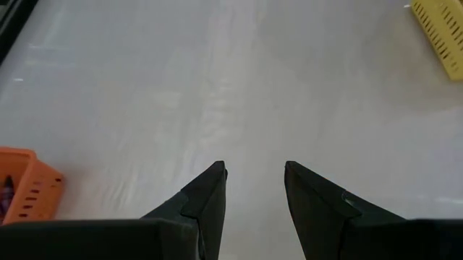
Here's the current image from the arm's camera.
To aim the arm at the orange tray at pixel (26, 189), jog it 19.6 centimetres left and 6.4 centimetres down.
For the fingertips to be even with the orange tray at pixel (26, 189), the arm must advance 8.0 centimetres.
